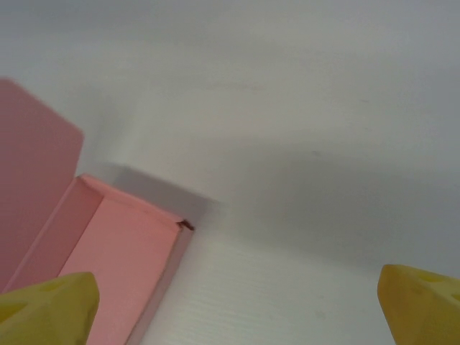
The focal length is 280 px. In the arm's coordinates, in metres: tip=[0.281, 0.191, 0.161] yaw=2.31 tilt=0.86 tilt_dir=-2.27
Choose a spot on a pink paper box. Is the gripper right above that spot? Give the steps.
Pink paper box: at (66, 223)
Where the gripper would land: (261, 284)
Gap right in the picture ≈ -0.162 m
Gap up in the picture ≈ 0.049 m
Picture right, in the arm's axes = (cos(yaw), sin(yaw)) = (cos(2.31), sin(2.31)) = (-0.674, 0.739)
Picture up, in the arm's axes = (-sin(yaw), cos(yaw)) = (-0.739, -0.674)
Move = gap right · picture right + gap up · picture up = -0.162 · (-0.674, 0.739) + 0.049 · (-0.739, -0.674) = (0.073, -0.153) m
Target = tip + move = (0.281, 0.191) + (0.073, -0.153) = (0.354, 0.038) m
Length of the move = √(0.073² + (-0.153)²) = 0.170 m
Lined up (within 0.02 m)? 0.170 ≥ 0.02, so no
